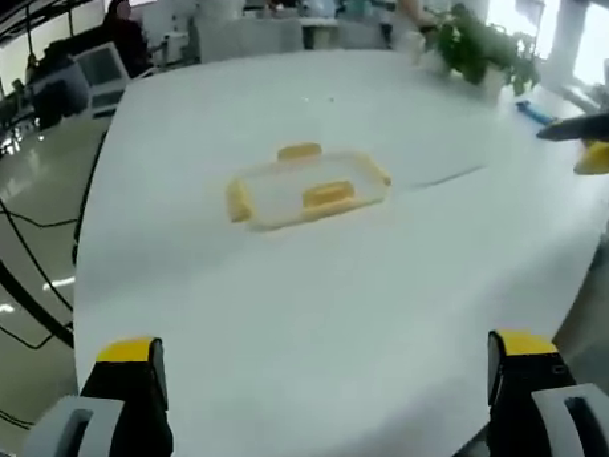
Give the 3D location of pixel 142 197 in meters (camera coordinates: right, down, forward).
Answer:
(-0.227, -0.039, 0.345)

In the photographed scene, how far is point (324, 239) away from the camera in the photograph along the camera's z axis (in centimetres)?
29.8

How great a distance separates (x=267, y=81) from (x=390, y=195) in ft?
1.788

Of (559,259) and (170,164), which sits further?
(170,164)

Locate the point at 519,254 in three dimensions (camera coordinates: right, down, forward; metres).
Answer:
(0.265, 0.038, 0.274)

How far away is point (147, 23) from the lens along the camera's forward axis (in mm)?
2680

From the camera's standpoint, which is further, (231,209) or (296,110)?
(296,110)

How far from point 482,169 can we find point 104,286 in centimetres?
56.9

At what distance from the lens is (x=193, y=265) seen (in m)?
0.271

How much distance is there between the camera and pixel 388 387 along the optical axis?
7.40 inches

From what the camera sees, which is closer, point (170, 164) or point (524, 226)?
point (524, 226)

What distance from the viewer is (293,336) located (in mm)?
222

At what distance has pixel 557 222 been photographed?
1.023 feet

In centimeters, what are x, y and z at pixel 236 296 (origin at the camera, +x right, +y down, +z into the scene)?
(-6.2, 6.3, 24.7)

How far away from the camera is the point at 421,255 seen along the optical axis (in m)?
0.280

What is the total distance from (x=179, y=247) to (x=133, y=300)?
0.079 metres

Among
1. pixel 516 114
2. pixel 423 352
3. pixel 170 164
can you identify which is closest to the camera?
pixel 423 352

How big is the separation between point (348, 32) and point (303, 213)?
3.180m

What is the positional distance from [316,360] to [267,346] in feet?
0.135

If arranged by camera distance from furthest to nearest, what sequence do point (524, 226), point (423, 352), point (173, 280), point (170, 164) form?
point (170, 164) > point (524, 226) > point (173, 280) > point (423, 352)

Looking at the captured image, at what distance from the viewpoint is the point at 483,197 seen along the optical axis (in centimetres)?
35.1

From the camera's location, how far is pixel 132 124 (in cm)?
52.6

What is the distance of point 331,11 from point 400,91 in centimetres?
374.2
